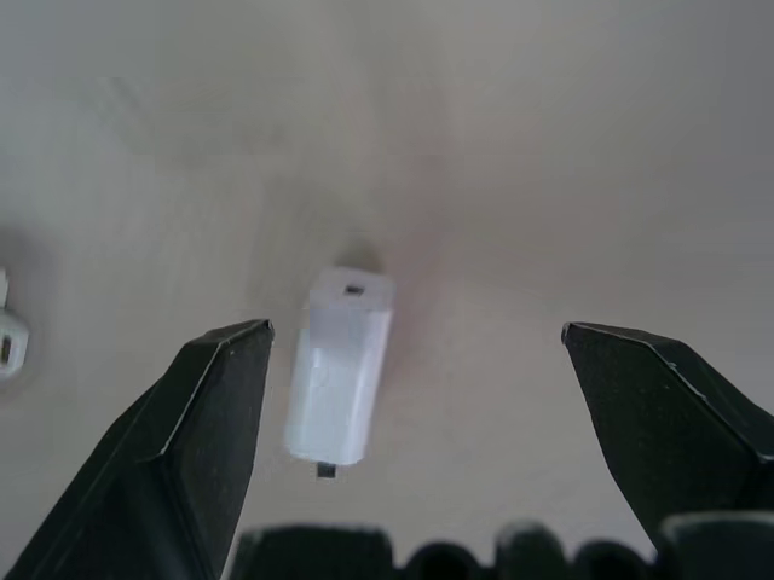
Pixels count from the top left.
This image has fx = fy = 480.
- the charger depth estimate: 12.8cm
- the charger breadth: 2.4cm
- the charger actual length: 5.8cm
